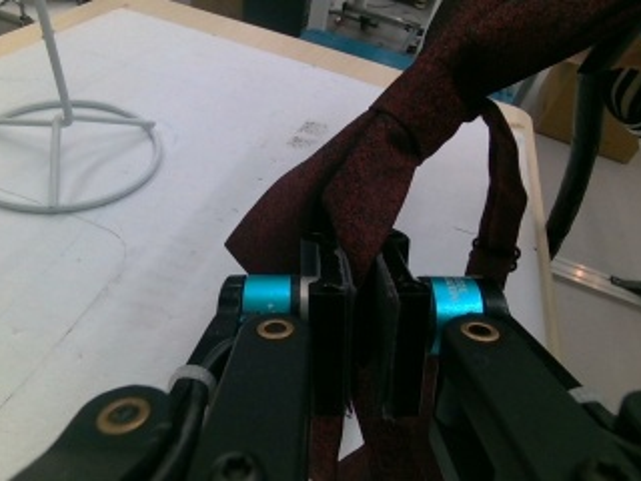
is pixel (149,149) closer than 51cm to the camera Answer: Yes
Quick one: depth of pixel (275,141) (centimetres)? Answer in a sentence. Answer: Pixel (275,141) sits 37.8cm from the camera.
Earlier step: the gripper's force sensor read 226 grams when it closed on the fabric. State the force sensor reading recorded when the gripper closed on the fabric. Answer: 226 grams
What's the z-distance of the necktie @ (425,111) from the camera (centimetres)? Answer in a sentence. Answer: The distance from the camera to the necktie @ (425,111) is 8.7cm.
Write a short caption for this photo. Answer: A robot gripper holds a piece of dark patterned fabric above a white work surface.
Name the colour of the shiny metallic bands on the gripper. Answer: The shiny metallic bands are bright blue.
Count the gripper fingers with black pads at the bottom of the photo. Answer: There are two gripper fingers with black pads.
